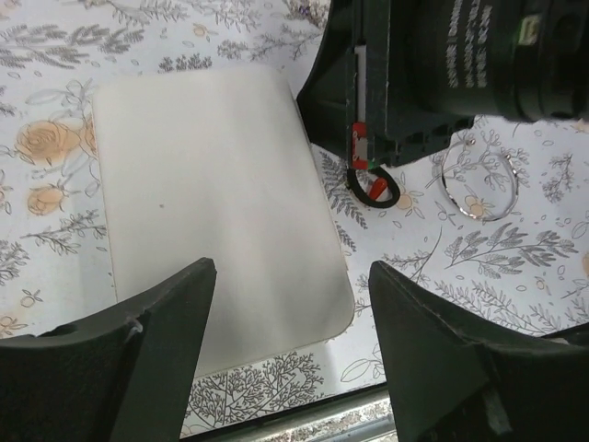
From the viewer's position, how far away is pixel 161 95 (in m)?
0.184

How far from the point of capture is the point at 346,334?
0.214 metres

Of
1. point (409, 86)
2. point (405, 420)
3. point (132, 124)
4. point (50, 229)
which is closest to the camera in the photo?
point (405, 420)

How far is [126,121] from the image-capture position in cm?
17.6

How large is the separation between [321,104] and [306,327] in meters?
0.116

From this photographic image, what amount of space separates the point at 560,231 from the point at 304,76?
0.227 metres

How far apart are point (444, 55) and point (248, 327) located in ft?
0.425

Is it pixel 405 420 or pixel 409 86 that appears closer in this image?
pixel 405 420

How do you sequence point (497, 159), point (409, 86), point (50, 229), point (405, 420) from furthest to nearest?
point (497, 159) > point (50, 229) > point (409, 86) > point (405, 420)

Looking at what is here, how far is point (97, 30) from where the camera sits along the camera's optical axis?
24.5 cm

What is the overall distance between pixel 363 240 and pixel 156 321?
16.5 cm

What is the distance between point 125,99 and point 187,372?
0.138 m

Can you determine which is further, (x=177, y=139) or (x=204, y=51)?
(x=204, y=51)

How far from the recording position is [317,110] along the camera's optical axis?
198mm

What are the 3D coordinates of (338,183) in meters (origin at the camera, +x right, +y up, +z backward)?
(0.028, 0.029, -0.244)

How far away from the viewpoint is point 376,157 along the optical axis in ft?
0.480

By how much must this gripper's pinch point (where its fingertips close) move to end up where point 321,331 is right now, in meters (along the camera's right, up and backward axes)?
(0.015, -0.030, -0.014)

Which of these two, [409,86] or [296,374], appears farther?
[296,374]

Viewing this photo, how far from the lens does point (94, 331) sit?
77mm

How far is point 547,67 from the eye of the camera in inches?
3.94

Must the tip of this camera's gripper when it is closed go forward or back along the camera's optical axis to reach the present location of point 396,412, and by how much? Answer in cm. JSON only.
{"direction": "back", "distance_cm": 3.6}

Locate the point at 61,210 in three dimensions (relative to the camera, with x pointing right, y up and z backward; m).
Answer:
(-0.136, 0.009, -0.204)

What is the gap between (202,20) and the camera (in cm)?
26.5

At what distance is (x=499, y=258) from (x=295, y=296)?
0.552 feet

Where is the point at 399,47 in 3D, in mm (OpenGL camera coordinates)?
(37, 64, -127)

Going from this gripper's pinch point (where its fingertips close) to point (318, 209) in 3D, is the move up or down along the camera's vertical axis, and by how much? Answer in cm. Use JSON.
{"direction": "up", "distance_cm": 2.7}

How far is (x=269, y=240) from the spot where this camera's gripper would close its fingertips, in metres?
0.025
